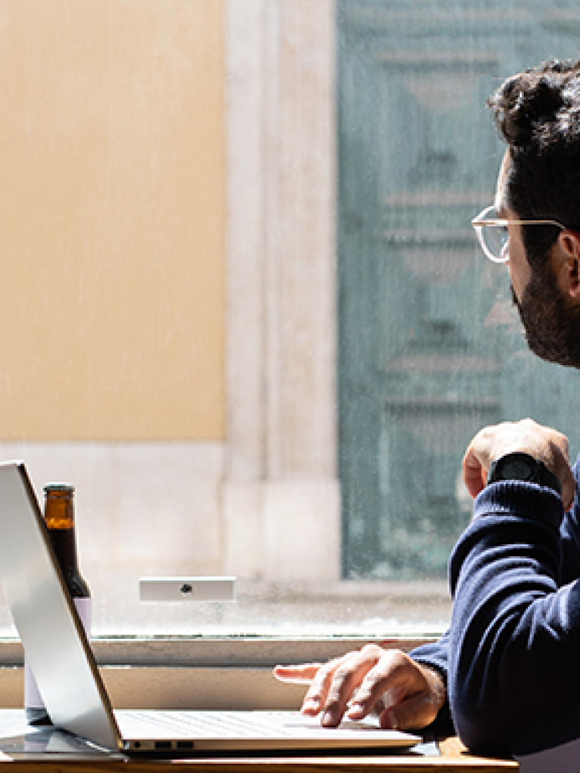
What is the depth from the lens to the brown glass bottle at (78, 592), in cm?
256.8
